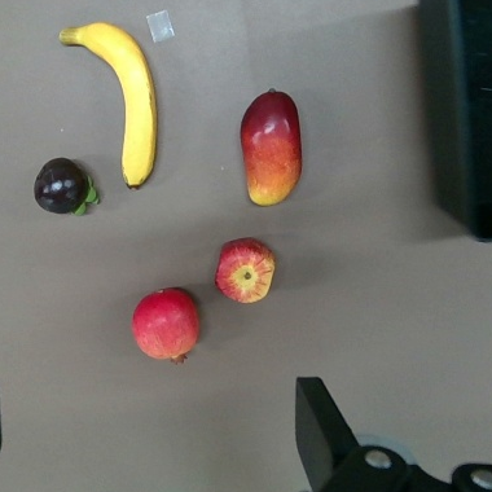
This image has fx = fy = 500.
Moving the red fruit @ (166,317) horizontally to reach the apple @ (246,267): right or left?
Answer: right
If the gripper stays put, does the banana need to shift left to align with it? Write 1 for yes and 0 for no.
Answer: 0
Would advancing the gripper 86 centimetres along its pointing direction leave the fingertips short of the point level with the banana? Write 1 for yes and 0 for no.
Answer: 0
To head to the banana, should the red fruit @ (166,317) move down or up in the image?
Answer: up
